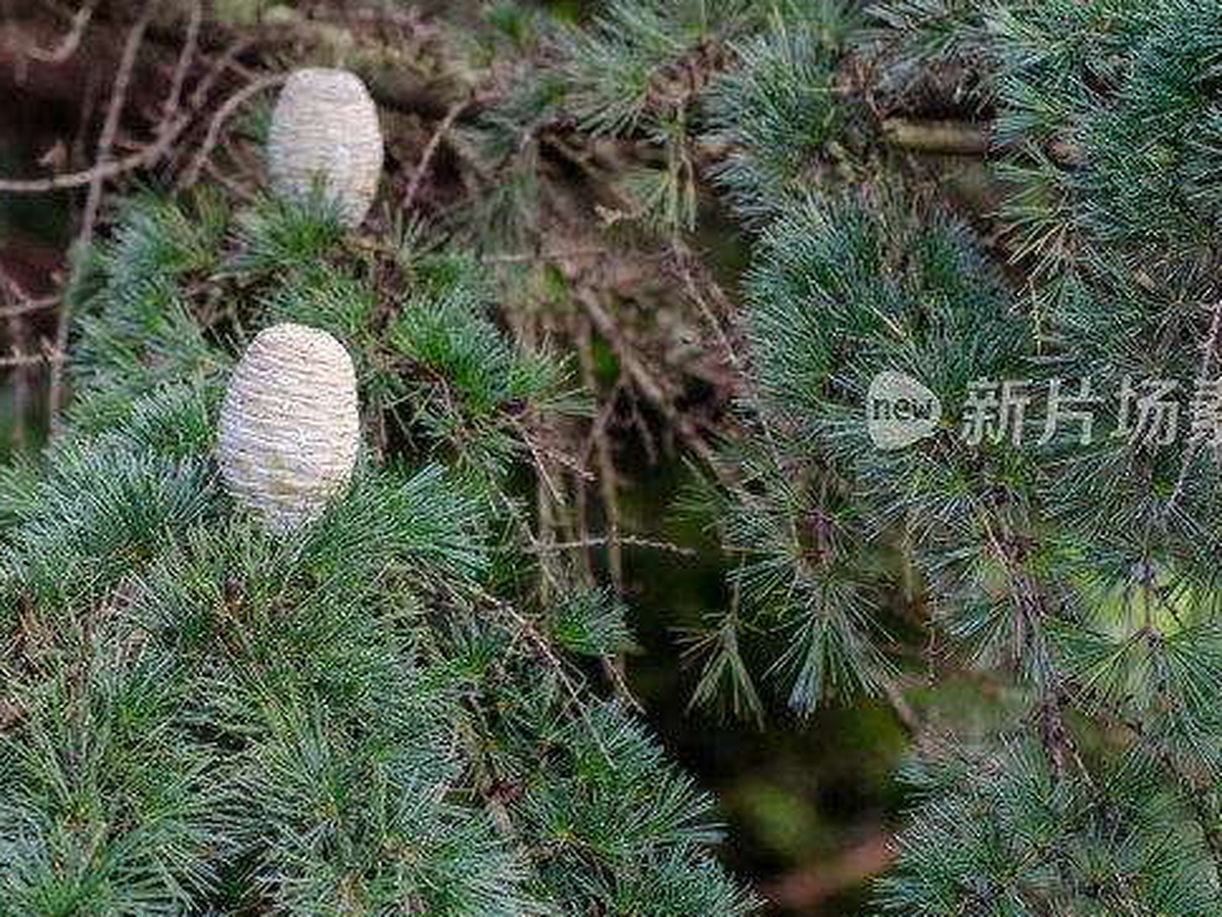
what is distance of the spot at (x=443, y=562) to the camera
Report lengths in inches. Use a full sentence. Seen from the camera, the spot at (x=443, y=562) lies at a depth of 26.0 inches.
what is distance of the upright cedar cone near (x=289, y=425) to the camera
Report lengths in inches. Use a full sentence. Seen from the camera, the upright cedar cone near (x=289, y=425) lies at a depth of 26.2 inches.
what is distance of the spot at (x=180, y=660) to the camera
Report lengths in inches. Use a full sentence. Seen from the camera, the spot at (x=180, y=660) lies at a depth of 24.0 inches.
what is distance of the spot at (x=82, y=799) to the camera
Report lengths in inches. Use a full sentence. Seen from the camera, the spot at (x=82, y=799) lies at a depth of 21.7 inches.
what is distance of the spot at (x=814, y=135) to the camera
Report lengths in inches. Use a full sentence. Seen from the camera, the spot at (x=814, y=135) lies at a depth of 30.6 inches.
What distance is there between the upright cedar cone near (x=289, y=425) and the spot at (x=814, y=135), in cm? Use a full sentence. Taking depth into account, the upright cedar cone near (x=289, y=425) and the spot at (x=814, y=135) are 29.2 centimeters apart.
